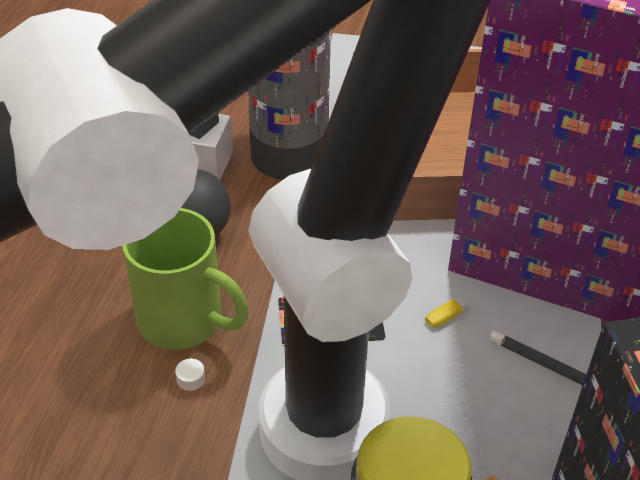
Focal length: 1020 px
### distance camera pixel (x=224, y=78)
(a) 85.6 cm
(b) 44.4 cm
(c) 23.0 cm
(b)

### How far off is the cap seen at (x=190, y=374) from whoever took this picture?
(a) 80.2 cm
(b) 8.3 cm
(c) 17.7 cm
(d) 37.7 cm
(a)

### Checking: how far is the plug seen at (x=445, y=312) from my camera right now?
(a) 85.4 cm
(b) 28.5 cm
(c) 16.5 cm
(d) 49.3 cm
(a)

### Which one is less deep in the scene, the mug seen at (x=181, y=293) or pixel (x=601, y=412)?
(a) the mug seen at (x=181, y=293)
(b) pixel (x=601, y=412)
(b)

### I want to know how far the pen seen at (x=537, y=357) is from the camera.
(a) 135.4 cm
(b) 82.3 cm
(b)

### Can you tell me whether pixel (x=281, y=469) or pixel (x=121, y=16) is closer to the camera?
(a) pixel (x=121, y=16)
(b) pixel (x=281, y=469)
(b)

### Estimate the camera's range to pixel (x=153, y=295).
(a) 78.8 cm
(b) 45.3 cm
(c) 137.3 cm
(a)

